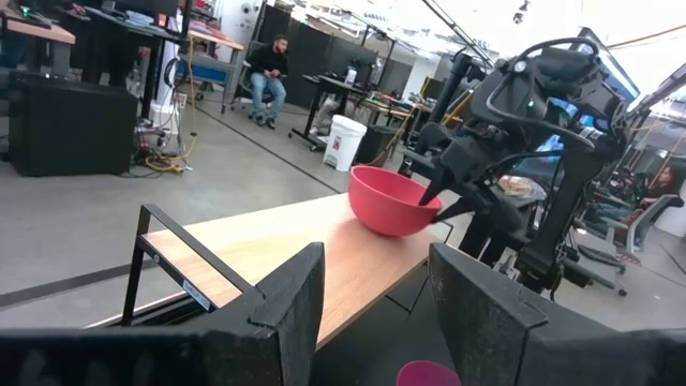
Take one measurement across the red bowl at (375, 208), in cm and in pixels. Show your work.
True span ≈ 12.8 cm
Edges: (349, 186), (430, 221)
Span in pixels = √((430 − 349)² + (221 − 186)²) = 88 px
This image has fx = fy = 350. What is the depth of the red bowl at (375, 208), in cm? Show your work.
Distance from the camera = focal length × true span ÷ span in pixels = 350 × 12.8 ÷ 88 = 50.9 cm
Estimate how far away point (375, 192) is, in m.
0.483
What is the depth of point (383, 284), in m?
0.400
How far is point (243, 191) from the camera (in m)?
2.824
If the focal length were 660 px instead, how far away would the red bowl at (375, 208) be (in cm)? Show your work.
Distance from the camera = focal length × true span ÷ span in pixels = 660 × 12.8 ÷ 88 = 96.0 cm
